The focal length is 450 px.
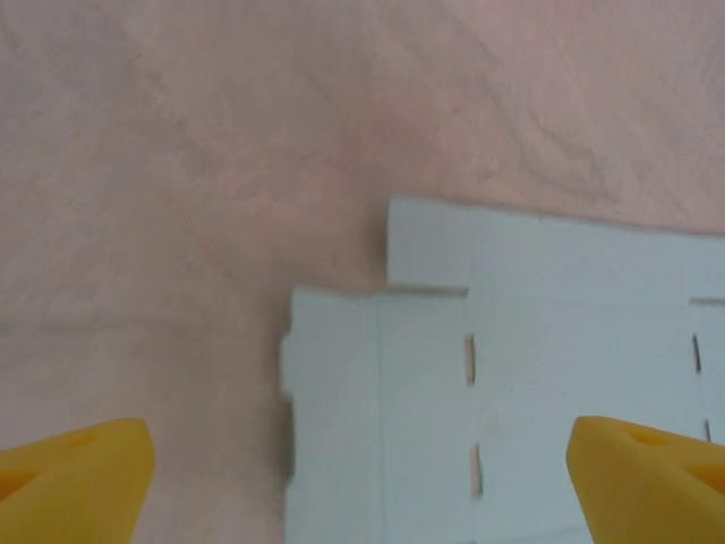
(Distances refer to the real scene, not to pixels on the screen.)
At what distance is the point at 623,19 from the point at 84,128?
301 millimetres

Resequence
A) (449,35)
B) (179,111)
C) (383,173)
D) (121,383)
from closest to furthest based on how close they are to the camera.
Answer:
(121,383) < (179,111) < (383,173) < (449,35)

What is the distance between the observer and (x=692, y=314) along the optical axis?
0.245 metres

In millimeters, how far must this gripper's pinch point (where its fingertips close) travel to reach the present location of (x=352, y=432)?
78

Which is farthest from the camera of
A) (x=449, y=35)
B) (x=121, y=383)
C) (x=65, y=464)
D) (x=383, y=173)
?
(x=449, y=35)

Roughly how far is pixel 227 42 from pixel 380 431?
164 millimetres

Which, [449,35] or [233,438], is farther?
[449,35]

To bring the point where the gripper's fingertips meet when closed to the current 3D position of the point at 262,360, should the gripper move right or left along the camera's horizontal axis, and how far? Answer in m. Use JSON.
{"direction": "left", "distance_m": 0.034}

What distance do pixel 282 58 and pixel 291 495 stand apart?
16.9 cm

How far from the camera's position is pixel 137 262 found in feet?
0.493

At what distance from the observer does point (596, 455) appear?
8.4cm

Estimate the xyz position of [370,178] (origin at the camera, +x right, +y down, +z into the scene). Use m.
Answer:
(0.006, -0.040, 0.188)

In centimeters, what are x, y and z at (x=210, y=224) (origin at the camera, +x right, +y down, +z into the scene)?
(-5.3, -1.8, 16.1)

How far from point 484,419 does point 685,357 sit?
135mm

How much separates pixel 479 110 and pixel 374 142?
2.38 inches

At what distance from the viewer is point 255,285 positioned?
163mm

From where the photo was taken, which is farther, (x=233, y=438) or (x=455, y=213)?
(x=455, y=213)

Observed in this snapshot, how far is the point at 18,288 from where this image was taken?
0.136 metres

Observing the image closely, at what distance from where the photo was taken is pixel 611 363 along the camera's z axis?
0.712ft

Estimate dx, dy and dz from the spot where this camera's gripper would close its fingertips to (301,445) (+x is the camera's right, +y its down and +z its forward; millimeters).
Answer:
(-20, 27, 66)

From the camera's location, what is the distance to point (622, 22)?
0.879 feet

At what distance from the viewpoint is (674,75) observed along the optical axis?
27.7 cm

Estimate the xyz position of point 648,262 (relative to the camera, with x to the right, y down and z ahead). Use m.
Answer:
(0.159, -0.006, 0.239)

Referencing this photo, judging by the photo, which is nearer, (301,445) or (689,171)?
(301,445)

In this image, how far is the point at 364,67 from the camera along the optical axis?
0.196 metres

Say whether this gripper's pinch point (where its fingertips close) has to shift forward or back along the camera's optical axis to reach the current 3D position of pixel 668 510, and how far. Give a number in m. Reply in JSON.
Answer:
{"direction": "back", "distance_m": 0.027}

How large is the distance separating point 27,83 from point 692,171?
1.104 feet
